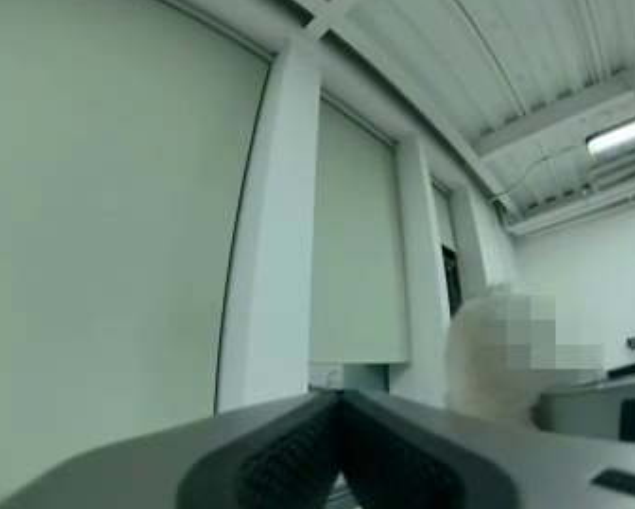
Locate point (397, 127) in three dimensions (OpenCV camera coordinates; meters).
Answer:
(0.508, -0.821, 1.695)

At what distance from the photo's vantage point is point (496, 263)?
2.185 m

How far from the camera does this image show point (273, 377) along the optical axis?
2.290ft

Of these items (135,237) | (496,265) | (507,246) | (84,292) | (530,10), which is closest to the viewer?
(84,292)

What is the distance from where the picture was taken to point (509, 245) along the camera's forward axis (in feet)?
9.249

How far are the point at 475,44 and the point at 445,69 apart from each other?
24.5 centimetres

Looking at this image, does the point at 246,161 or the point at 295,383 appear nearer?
the point at 295,383

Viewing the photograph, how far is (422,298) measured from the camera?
4.593ft

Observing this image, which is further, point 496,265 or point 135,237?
point 496,265

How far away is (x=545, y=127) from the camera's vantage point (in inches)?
63.31

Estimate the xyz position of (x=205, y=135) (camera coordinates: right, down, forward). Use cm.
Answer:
(-40.6, -42.2, 94.8)

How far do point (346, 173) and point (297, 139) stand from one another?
439 millimetres

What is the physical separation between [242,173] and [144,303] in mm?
565

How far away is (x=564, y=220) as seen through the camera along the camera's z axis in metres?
2.489

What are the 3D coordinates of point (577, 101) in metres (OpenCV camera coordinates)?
(1.848, -1.116, 1.412)

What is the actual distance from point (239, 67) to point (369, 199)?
0.909 metres

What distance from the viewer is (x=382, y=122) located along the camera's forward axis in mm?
1656

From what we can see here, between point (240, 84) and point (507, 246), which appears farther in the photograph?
point (507, 246)

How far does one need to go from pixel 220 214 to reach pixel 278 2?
113.5 centimetres

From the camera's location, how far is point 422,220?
1.521m

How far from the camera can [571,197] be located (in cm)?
234.7

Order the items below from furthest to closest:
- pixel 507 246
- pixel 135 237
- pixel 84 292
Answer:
1. pixel 507 246
2. pixel 135 237
3. pixel 84 292

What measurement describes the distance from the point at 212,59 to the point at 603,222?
375.8 centimetres
